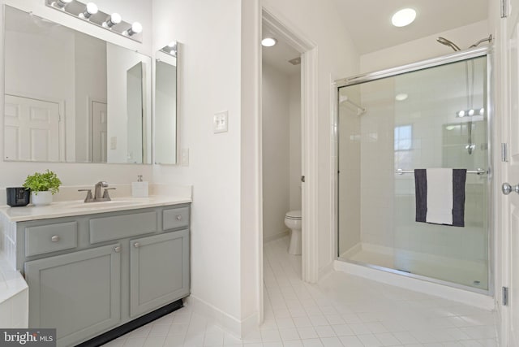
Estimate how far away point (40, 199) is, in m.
1.39
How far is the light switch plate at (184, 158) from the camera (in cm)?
179.6
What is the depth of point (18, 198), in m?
1.36
